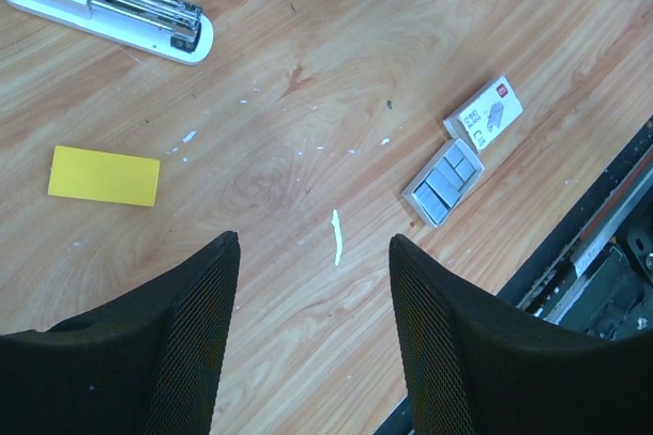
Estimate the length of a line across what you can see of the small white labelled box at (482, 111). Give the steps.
Real span: about 3.3 cm
Opposite edges: (471, 98), (500, 133)
Span in the image = sqrt((500 - 471)^2 + (133 - 98)^2) = 45 px
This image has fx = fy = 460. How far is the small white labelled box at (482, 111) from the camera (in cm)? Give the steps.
Depth = focal length * real span / span in the image = 460 * 3.3 / 45 = 33.7 cm
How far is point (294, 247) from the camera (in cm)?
27.7
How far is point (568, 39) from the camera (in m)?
0.378
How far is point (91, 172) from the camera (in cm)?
22.9
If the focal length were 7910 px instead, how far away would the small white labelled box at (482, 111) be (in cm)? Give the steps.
Depth = focal length * real span / span in the image = 7910 * 3.3 / 45 = 580.1 cm
